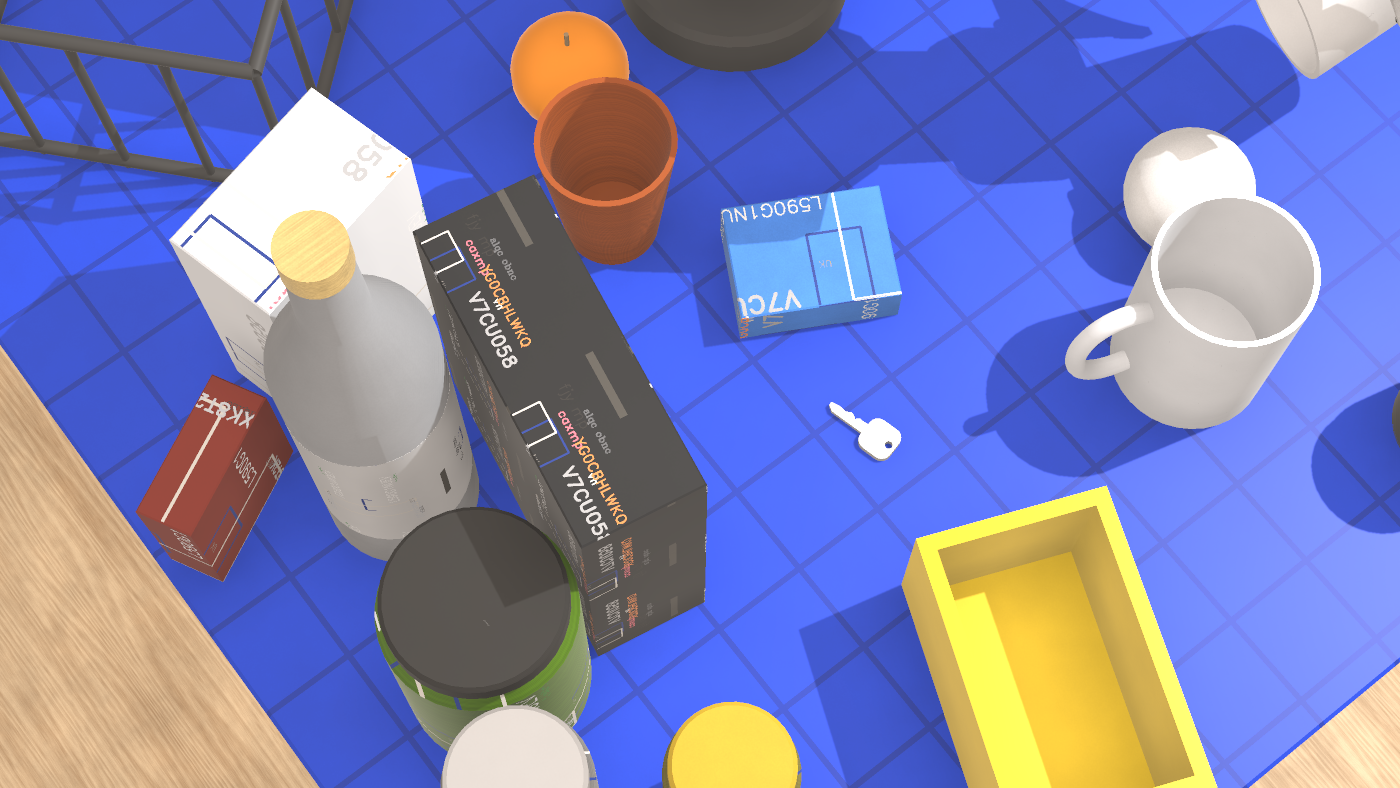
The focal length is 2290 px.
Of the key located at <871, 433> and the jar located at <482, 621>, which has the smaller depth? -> the jar
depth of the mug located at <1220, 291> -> 46.4 inches
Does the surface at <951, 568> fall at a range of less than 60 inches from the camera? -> yes
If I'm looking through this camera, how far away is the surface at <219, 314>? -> 42.5 inches
